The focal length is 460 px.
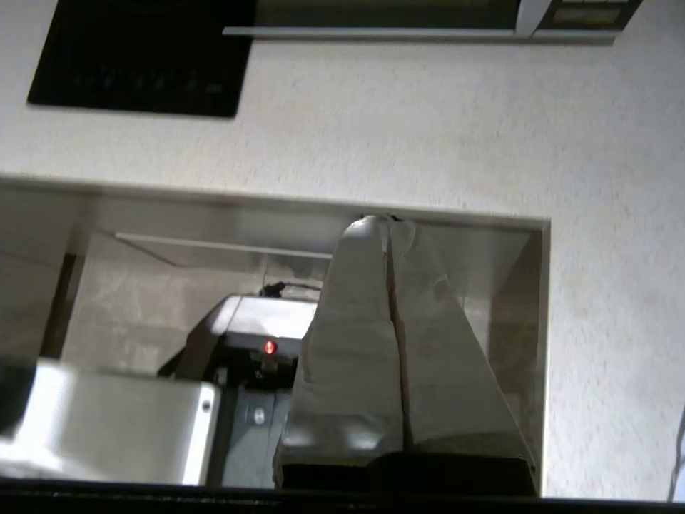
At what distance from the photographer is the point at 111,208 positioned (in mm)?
701

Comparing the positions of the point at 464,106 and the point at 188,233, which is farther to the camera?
the point at 188,233

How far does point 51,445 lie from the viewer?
33.8 centimetres

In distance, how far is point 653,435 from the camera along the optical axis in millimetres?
458

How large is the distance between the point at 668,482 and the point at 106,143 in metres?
0.766

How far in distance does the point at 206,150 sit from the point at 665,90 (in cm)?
56.3

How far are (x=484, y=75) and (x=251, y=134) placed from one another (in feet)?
0.991

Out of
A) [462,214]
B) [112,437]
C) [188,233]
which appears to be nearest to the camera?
[112,437]

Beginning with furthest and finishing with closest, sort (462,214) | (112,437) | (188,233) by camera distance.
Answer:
(188,233) → (462,214) → (112,437)

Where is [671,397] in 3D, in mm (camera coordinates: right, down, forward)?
(333, 143, 465)

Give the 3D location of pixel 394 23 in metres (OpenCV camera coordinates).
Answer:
(0.062, -0.279, 0.551)

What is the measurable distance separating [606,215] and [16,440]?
0.595 metres

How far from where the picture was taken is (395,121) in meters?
0.573

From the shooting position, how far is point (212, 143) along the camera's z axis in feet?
1.972

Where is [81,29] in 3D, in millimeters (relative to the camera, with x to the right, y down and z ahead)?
(-386, -336, 672)

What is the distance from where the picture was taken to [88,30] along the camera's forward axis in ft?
2.197

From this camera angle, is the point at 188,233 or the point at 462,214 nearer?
the point at 462,214

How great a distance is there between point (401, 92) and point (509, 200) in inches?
7.55

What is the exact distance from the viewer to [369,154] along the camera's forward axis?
1.863 feet

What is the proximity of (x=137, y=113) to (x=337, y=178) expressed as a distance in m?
0.299

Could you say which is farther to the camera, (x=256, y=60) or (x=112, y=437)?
(x=256, y=60)

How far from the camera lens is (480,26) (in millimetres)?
536

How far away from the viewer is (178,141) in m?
0.609
